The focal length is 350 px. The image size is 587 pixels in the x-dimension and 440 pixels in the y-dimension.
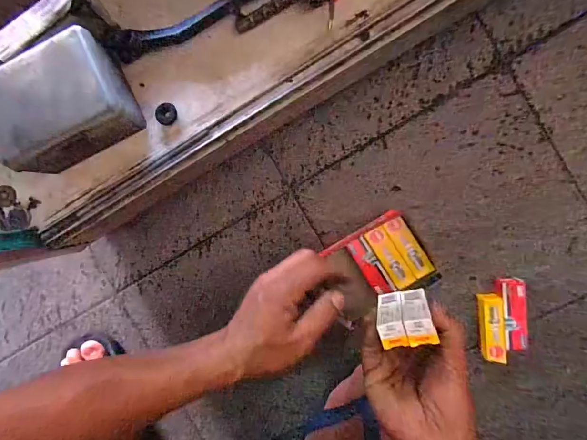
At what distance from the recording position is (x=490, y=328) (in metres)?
0.469

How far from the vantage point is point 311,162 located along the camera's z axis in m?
0.477

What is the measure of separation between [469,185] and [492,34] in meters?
0.182

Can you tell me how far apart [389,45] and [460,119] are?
5.08 inches

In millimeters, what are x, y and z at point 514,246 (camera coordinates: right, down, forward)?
(272, 34, 481)

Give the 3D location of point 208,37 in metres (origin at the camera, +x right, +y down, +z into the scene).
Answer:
(-0.083, -0.175, 0.328)

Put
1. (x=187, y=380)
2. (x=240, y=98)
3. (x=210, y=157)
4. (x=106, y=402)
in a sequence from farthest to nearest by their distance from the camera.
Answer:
(x=210, y=157)
(x=240, y=98)
(x=187, y=380)
(x=106, y=402)

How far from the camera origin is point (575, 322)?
19.20 inches

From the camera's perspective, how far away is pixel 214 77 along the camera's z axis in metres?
0.334

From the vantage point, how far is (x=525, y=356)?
49.7cm

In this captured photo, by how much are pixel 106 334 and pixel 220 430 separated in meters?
0.227

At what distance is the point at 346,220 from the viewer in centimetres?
48.9

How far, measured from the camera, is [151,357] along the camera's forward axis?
29.0cm

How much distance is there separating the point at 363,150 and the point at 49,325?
1.746 feet

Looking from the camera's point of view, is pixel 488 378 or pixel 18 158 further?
pixel 488 378

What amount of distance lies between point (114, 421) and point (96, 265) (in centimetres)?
29.2

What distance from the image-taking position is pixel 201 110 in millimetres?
332

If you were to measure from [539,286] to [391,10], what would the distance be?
38.6 cm

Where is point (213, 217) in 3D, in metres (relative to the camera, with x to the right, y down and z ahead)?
(-0.116, -0.004, 0.489)

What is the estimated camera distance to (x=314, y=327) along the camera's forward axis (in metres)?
0.322

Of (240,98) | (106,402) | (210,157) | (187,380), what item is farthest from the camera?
(210,157)

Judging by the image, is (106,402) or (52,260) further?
(52,260)

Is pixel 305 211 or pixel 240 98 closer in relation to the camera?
pixel 240 98
